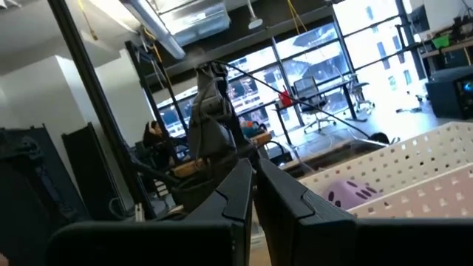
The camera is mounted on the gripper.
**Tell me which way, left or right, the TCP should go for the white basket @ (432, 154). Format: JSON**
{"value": "right"}

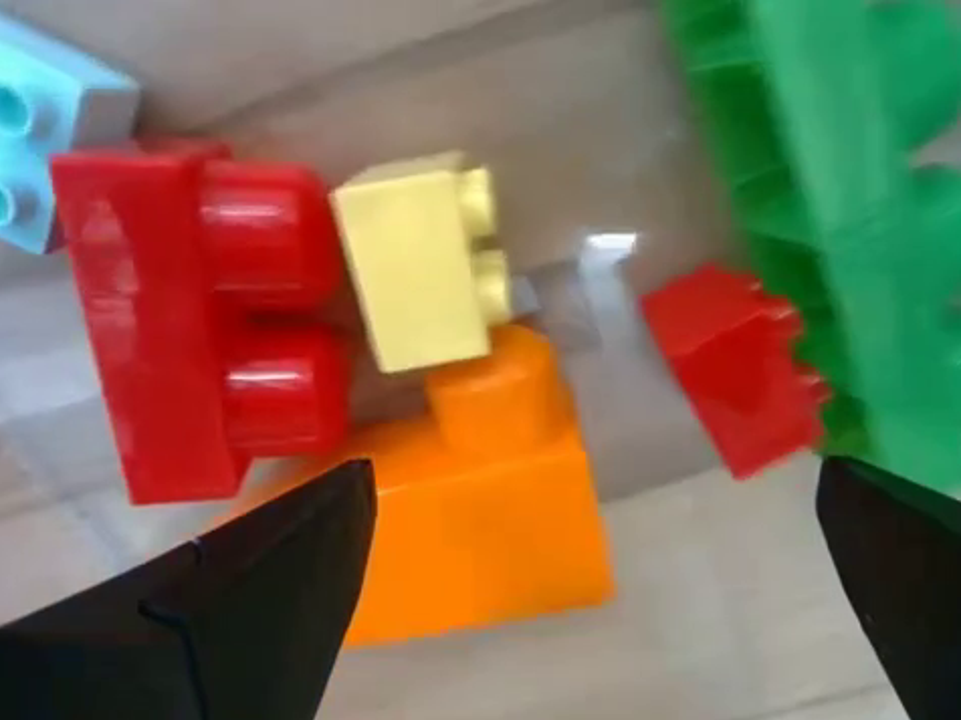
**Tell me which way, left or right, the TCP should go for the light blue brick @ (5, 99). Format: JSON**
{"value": "left"}

